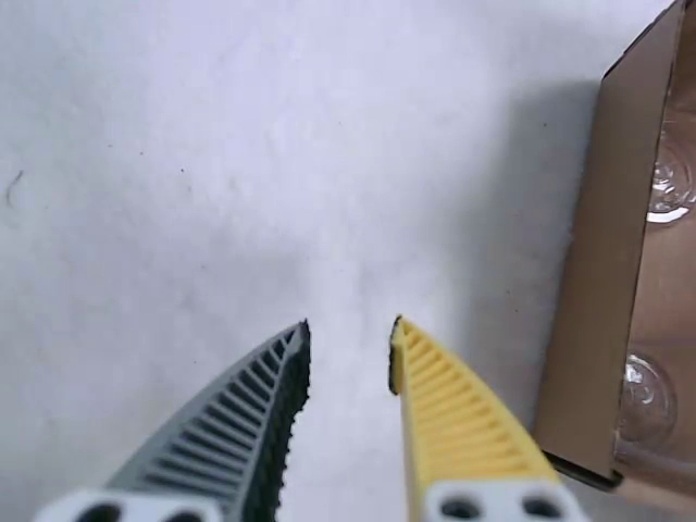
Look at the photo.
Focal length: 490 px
Say the depth of the point at 308,76. No need to be exact.
~19 centimetres.

Please estimate how far the point at 238,126 lies from the point at 29,448. No need to be exact.
~13 centimetres.

Estimate the camera's range to the point at 635,281. No need to be exact.
~13 centimetres.

distance camera the point at 473,193
No need to be exact.
~18 centimetres.

Report the depth value at the point at 29,448. No need to be exact.
~16 centimetres.

The point at 308,76 to the point at 152,70, how far? No need to be exact.
~6 centimetres.

Range to the point at 238,126? No need to be exact.
~19 centimetres.

